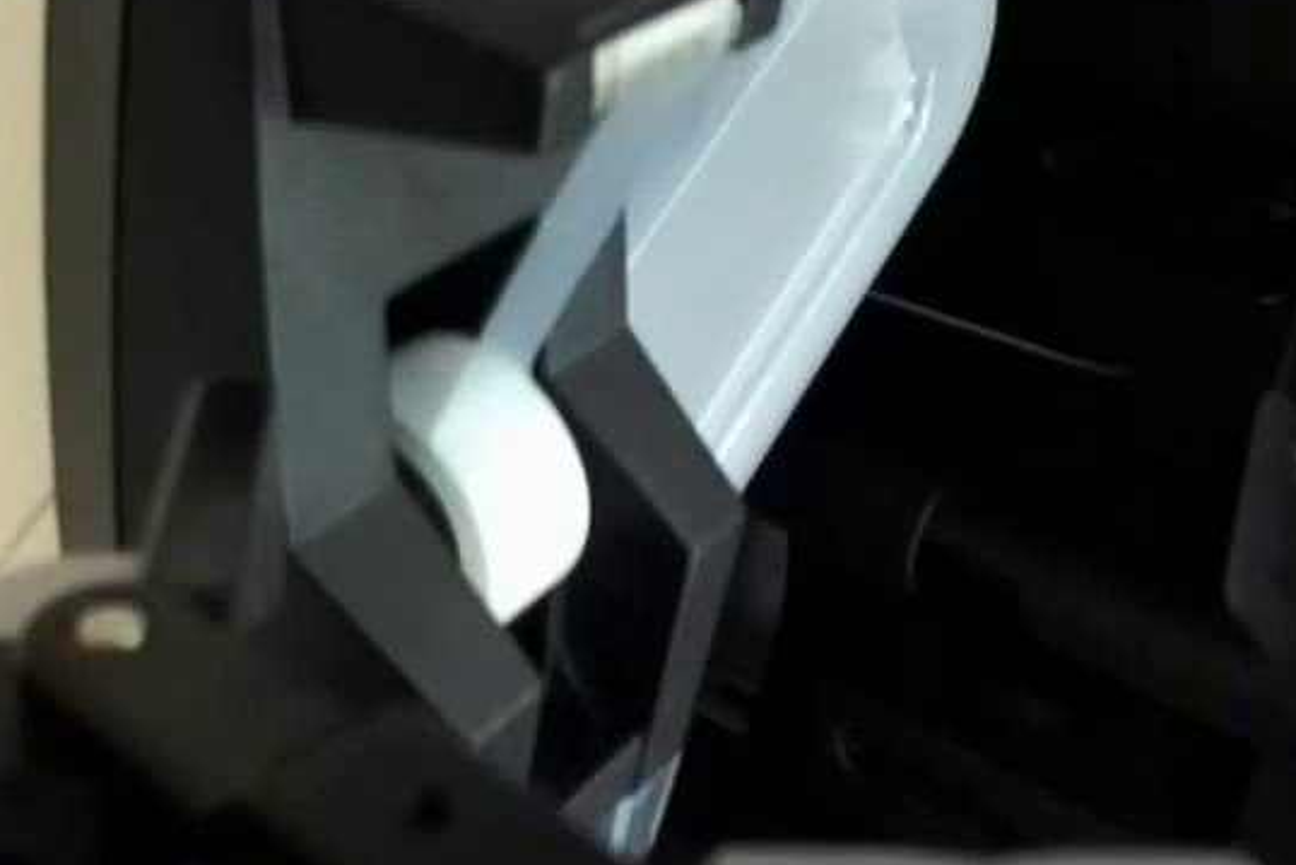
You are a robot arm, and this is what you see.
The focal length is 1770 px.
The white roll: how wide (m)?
0.019 m
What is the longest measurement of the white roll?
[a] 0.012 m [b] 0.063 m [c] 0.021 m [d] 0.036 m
d
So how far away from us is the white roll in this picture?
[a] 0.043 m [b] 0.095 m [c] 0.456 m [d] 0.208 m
d
